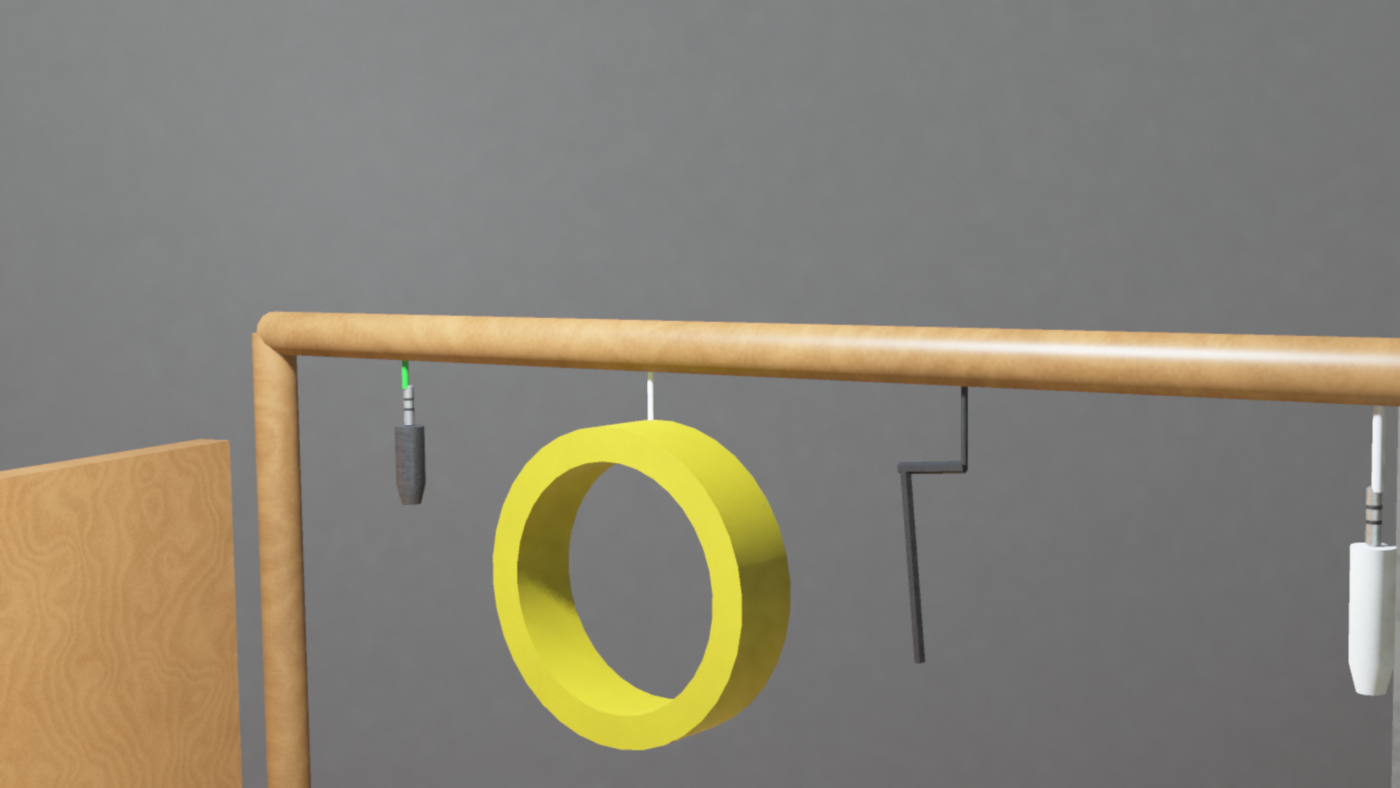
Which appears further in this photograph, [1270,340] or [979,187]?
[979,187]

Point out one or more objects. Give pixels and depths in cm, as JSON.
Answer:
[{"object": "hex key", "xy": [911, 539], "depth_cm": 50.8}]

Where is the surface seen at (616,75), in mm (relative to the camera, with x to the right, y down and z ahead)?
(-159, -605, 3520)

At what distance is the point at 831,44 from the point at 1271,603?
1.464m

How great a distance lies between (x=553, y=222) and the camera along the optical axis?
3524mm

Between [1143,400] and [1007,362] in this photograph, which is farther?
[1143,400]

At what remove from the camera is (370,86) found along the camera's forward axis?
135.82 inches

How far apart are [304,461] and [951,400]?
1264 millimetres

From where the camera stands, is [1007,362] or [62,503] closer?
[1007,362]

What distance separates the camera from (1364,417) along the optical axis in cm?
382.1

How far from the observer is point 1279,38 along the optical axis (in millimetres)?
3724

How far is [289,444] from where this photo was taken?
2.210 feet

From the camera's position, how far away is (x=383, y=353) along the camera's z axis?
63.1cm

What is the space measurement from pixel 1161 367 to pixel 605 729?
0.205 m

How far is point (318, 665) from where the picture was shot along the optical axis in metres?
3.523

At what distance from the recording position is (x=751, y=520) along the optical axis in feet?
1.741

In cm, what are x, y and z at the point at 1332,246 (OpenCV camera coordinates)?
(129.0, -30.1, 377.9)

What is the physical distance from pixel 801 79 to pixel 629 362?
308.3 centimetres
